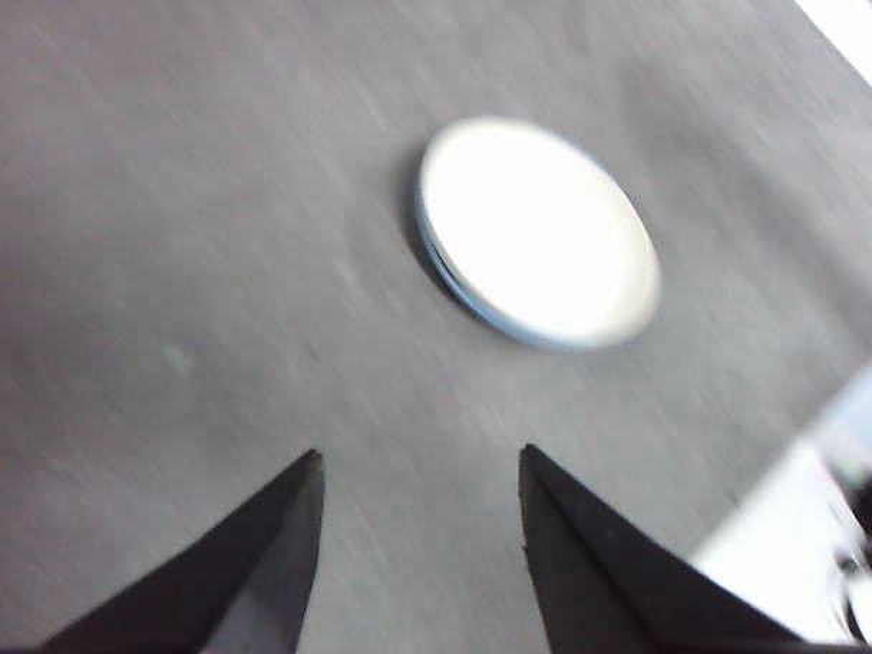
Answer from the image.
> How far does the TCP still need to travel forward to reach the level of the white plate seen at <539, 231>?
0.416 metres
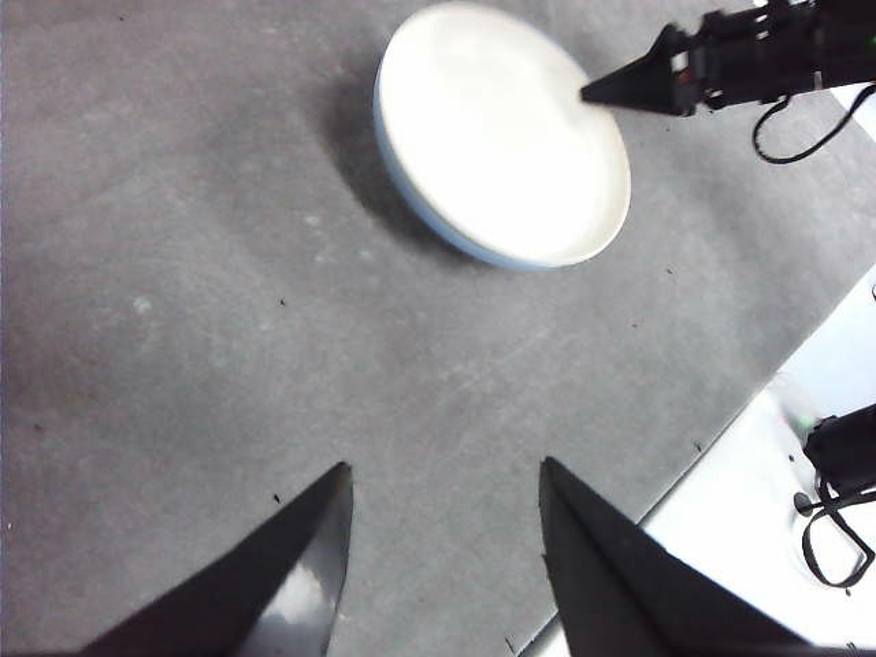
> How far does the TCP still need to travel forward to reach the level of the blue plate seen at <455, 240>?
0.317 metres
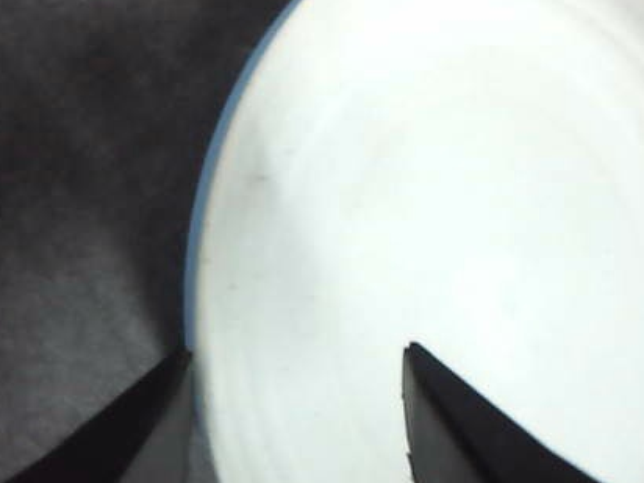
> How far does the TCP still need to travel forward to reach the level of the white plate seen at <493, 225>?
0.083 metres
